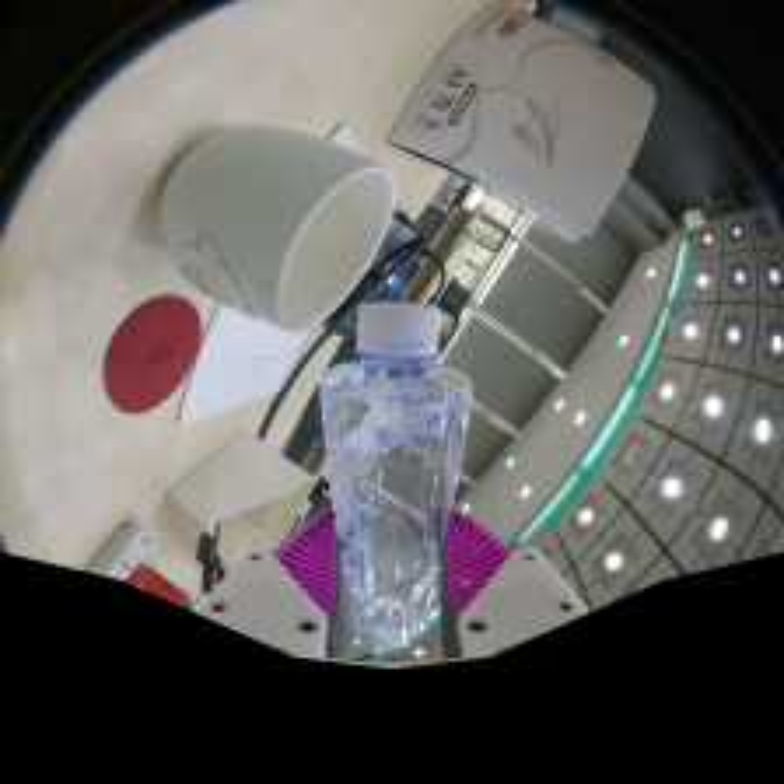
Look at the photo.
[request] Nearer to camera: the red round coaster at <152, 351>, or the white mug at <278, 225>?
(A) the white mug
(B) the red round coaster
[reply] A
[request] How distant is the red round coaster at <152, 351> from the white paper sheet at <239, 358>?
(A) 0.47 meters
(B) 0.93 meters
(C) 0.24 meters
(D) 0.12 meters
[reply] D
